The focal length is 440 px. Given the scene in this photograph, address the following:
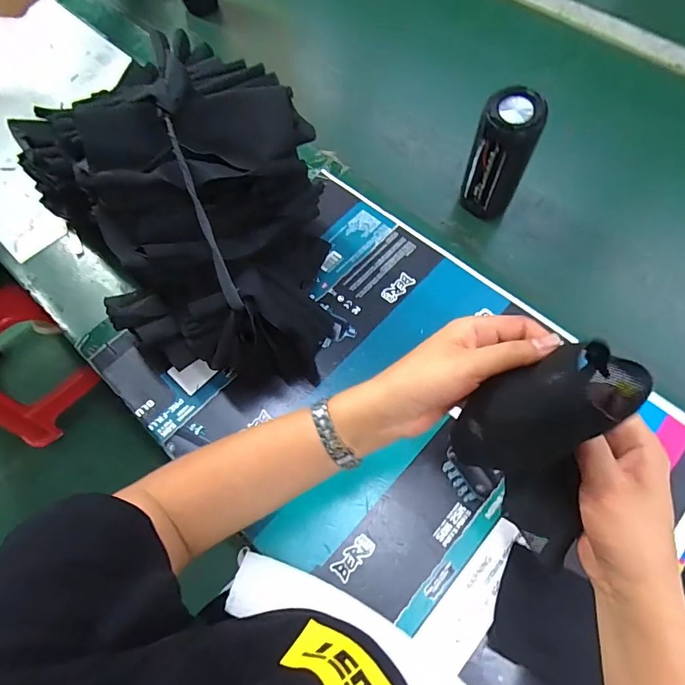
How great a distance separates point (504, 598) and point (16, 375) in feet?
4.448

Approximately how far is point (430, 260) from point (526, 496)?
0.287 metres

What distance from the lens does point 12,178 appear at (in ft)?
1.852

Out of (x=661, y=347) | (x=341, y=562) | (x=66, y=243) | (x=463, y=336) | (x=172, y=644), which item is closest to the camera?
(x=172, y=644)

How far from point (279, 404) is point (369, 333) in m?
0.126

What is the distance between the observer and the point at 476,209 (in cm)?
54.0

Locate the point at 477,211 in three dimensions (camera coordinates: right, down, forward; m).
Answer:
(0.166, -0.161, 0.541)

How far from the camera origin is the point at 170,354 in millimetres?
411

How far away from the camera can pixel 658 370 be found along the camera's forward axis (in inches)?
18.62

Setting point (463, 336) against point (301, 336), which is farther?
point (301, 336)

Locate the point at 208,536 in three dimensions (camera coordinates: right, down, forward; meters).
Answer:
(-0.104, 0.151, 0.335)

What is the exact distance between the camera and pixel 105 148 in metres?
0.323

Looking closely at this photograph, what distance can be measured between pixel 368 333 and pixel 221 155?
0.764 feet

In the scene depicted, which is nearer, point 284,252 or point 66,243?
point 284,252

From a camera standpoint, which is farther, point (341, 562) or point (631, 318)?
point (631, 318)

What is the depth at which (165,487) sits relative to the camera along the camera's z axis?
0.324 meters

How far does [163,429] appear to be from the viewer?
1.438 ft

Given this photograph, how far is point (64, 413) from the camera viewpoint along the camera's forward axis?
1.105 metres

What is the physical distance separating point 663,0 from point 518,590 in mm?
1101

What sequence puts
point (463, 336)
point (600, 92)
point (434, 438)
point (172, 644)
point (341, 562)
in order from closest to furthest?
point (172, 644) → point (463, 336) → point (341, 562) → point (434, 438) → point (600, 92)

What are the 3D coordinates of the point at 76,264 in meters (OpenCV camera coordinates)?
(-0.314, -0.092, 0.512)

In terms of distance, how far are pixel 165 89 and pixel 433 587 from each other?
46.3 cm

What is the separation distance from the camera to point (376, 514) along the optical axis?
406 mm
